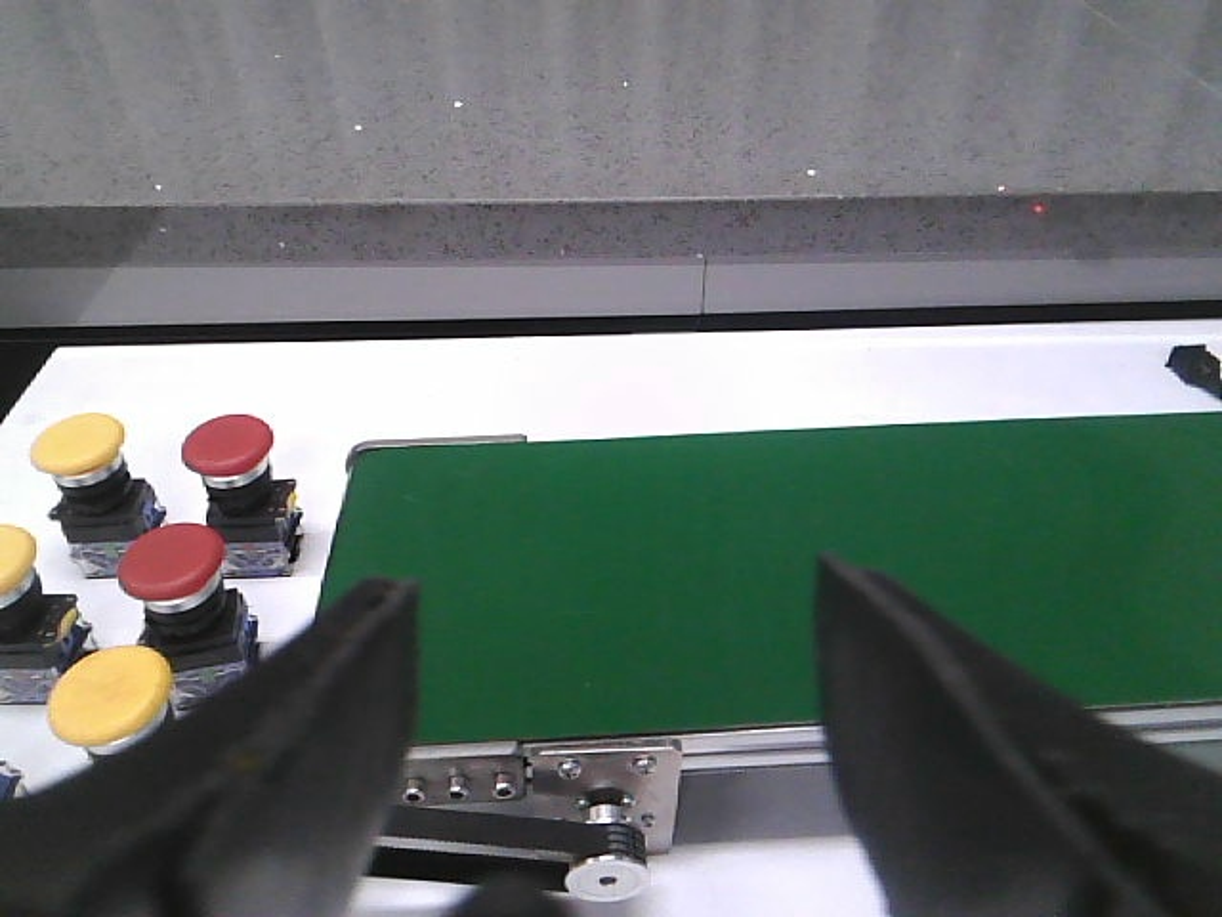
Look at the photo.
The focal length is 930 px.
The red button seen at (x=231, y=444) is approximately 3.6 cm in width.
